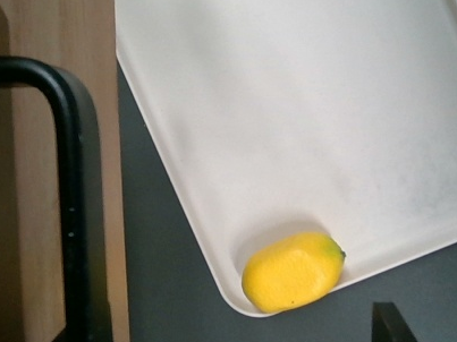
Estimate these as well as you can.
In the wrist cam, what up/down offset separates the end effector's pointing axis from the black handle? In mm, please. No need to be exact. up: 45 mm
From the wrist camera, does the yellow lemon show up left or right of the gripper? right
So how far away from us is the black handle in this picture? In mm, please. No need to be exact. about 108 mm
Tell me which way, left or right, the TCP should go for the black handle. left
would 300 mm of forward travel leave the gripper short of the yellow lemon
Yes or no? no
